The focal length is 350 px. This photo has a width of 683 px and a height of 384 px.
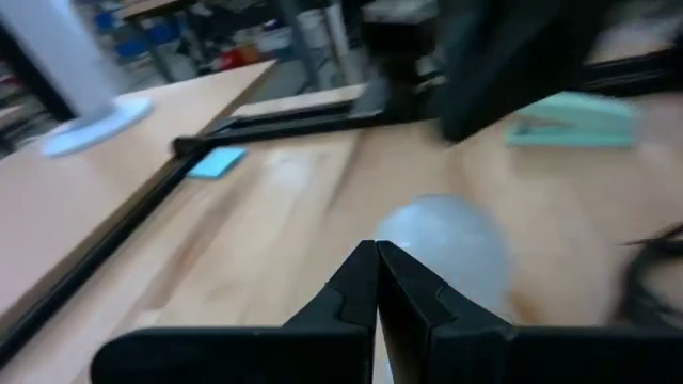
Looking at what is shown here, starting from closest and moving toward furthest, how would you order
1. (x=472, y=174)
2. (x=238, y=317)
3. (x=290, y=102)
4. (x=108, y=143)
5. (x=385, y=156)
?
(x=238, y=317) < (x=472, y=174) < (x=385, y=156) < (x=290, y=102) < (x=108, y=143)

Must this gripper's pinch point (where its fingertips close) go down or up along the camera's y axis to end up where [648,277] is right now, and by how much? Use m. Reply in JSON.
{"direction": "down", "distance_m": 0.040}

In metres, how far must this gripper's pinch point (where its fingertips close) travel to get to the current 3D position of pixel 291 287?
0.234

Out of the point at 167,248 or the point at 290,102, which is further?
the point at 290,102

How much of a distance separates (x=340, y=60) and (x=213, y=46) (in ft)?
3.905

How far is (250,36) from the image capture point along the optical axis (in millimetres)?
2850

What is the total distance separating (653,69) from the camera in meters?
0.419

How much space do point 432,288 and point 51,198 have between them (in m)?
0.803

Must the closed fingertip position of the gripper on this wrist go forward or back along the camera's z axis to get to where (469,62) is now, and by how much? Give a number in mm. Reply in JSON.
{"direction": "forward", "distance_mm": 22}

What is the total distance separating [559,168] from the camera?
35.7 centimetres

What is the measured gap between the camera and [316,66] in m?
2.464

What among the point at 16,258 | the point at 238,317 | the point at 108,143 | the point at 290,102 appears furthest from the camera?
the point at 108,143

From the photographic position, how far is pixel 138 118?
90.4 cm

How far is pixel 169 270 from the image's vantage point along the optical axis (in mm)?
393

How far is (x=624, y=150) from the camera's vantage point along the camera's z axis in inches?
13.84

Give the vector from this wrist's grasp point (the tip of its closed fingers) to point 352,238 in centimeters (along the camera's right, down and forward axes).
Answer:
(-0.2, 2.5, 24.7)

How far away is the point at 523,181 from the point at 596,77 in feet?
0.706

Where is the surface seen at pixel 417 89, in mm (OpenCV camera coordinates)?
(104, -150, 490)

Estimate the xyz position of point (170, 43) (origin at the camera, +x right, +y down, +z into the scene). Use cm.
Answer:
(-151.1, -131.6, 296.9)

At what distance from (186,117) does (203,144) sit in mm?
247

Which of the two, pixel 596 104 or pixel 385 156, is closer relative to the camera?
pixel 596 104

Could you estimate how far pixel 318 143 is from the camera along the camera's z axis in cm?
54.0

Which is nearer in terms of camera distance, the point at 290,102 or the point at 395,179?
the point at 395,179

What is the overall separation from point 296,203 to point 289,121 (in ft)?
0.744

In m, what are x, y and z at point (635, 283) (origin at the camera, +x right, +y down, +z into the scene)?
(0.208, 0.063, 0.244)

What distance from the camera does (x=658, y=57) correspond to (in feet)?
1.408

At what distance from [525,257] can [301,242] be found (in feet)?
0.702
